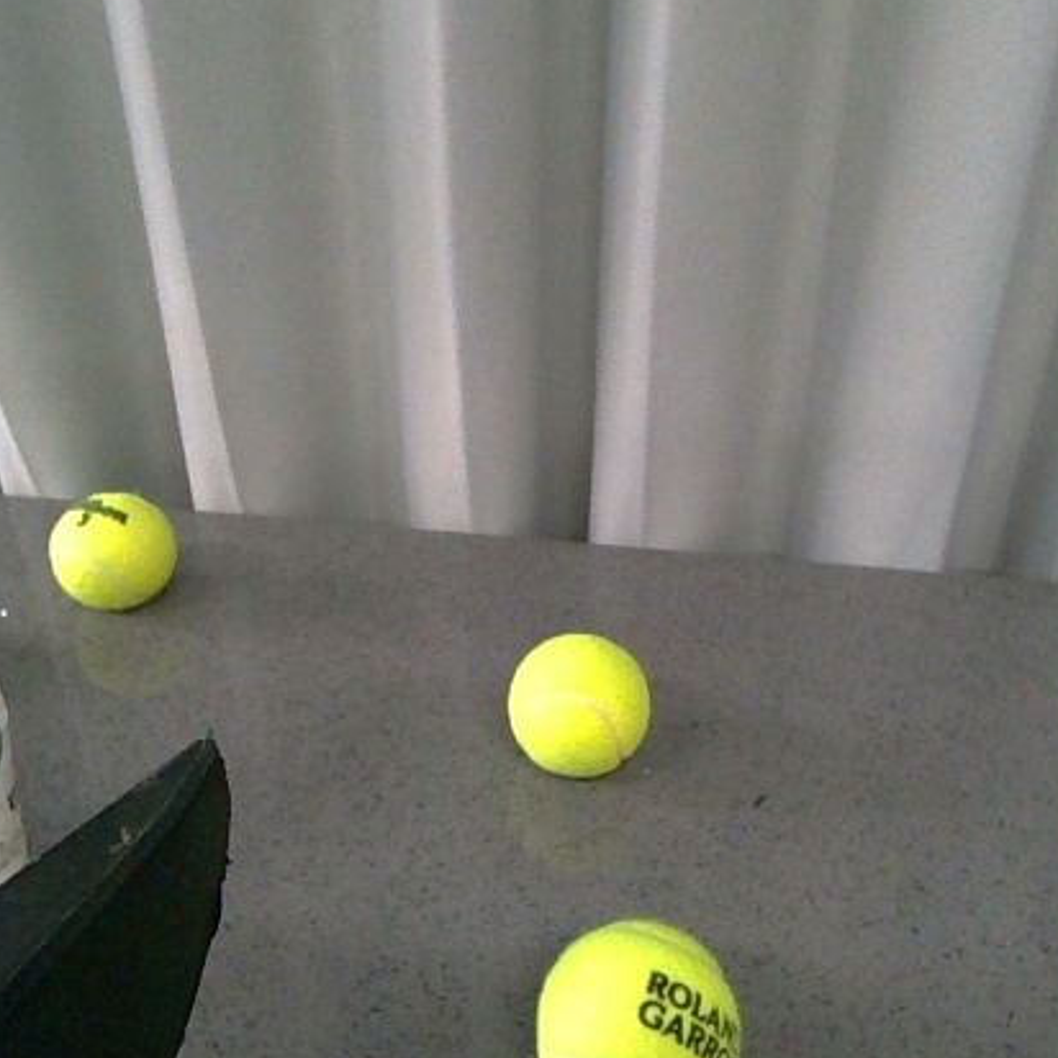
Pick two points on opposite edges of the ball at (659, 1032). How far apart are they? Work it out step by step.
Physical span: about 6.5 cm
Opposite edges: (537, 1032), (743, 1032)
Span in the image = 743 - 537 = 206 px
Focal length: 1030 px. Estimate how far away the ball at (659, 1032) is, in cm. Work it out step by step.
Depth = focal length * physical span / span in the image = 1030 * 6.5 / 206 = 32.5 cm
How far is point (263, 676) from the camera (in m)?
0.56
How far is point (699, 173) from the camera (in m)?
0.56
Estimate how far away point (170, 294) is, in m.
0.63
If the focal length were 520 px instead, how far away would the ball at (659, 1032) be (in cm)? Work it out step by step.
Depth = focal length * physical span / span in the image = 520 * 6.5 / 206 = 16.4 cm
